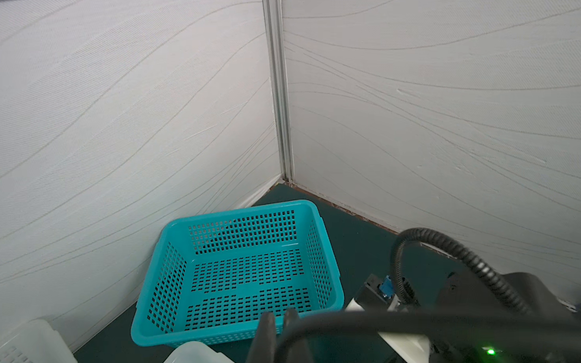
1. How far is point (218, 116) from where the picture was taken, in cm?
61.9 cm
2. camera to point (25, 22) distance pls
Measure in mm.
321 mm
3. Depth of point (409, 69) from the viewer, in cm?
53.0 cm
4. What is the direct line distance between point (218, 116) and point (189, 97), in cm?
8.8 cm
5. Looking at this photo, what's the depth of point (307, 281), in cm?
58.1 cm
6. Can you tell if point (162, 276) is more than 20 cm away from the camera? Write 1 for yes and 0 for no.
1
